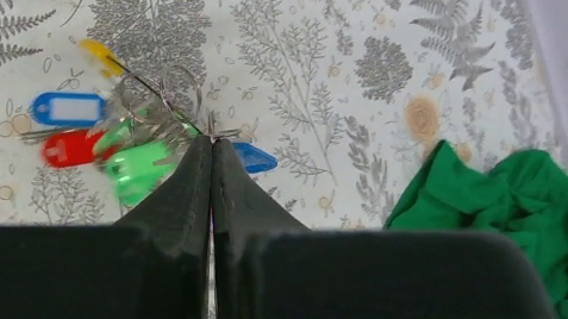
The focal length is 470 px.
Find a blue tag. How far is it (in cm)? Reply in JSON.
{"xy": [56, 108], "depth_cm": 29.7}
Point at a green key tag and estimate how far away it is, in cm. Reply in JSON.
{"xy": [135, 169], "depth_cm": 30.3}
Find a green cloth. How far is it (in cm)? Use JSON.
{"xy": [526, 201], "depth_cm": 42.0}
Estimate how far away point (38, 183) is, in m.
0.292
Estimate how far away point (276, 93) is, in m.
0.364
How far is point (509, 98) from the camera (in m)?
0.464
